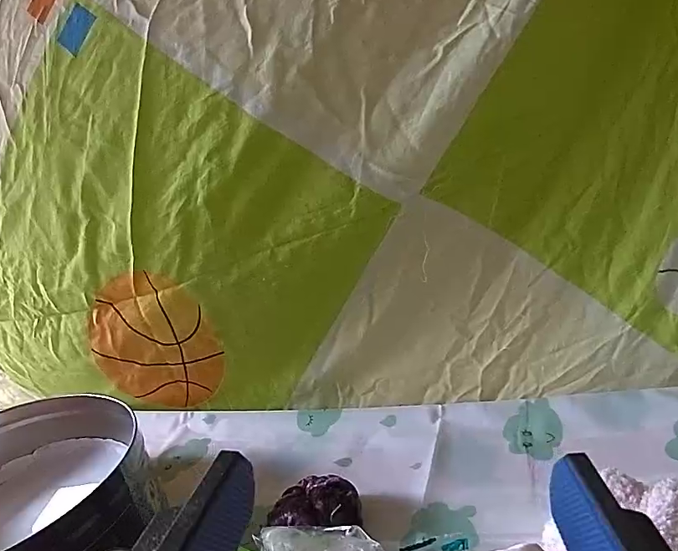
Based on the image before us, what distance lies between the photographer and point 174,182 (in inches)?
15.27

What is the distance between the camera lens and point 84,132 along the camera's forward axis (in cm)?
39.8

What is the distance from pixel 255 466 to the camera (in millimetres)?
376

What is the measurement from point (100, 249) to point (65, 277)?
56 millimetres

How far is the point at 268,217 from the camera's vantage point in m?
0.384

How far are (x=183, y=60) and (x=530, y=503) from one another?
39.3cm

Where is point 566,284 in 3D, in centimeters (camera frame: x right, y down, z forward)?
(17.2, 0.5, 36.4)

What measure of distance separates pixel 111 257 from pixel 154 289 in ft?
0.165

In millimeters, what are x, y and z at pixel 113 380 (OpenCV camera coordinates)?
(-231, 100, 478)

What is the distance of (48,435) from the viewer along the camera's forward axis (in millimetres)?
422

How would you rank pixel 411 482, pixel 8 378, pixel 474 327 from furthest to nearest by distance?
1. pixel 8 378
2. pixel 474 327
3. pixel 411 482

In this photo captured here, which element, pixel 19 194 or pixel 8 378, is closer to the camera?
pixel 19 194

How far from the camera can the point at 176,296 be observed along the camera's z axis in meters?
0.422

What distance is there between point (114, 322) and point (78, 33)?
0.871ft

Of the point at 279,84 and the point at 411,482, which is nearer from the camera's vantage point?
the point at 411,482

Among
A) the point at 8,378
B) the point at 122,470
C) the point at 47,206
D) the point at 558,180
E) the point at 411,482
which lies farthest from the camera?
the point at 8,378

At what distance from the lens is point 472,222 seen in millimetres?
367

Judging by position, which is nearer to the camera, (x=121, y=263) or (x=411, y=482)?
(x=411, y=482)

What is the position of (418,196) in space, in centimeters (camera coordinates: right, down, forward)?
(5.6, -5.7, 36.2)

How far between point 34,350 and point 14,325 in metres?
0.037

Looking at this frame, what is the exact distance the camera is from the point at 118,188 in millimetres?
403

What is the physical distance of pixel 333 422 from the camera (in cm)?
41.9

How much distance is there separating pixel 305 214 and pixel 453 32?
0.168m
